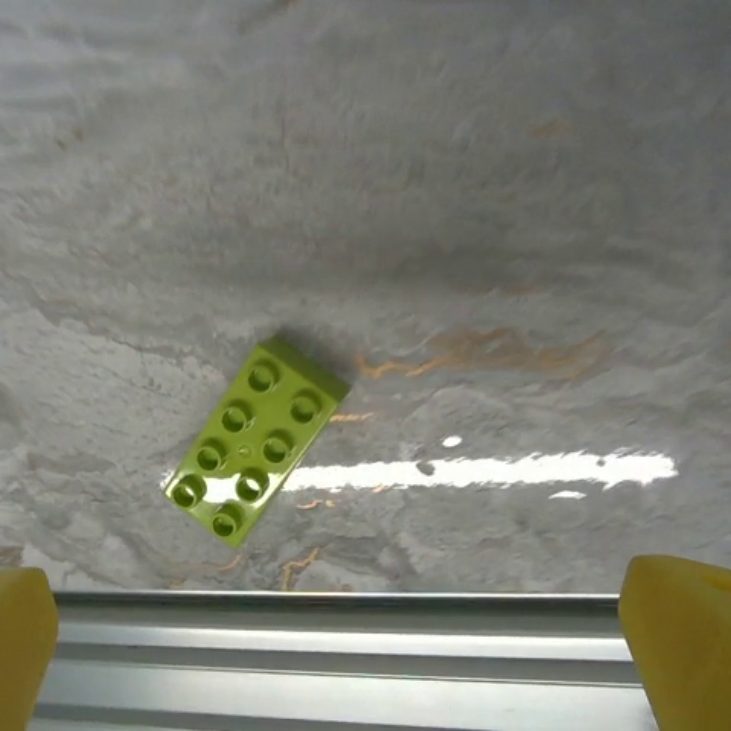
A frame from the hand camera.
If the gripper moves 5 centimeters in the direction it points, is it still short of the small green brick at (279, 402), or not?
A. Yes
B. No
A
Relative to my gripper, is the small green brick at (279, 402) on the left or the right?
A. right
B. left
B
